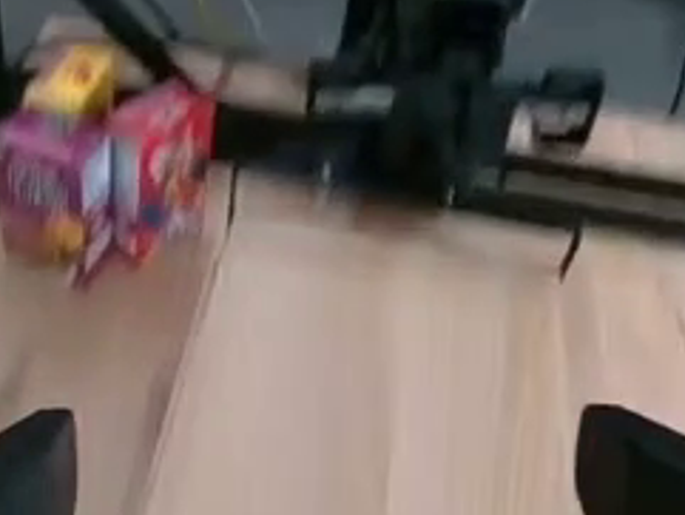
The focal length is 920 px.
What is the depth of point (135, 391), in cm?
64.2
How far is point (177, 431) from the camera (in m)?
0.445
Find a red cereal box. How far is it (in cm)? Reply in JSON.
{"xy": [52, 160], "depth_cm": 62.7}
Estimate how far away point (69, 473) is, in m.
0.102
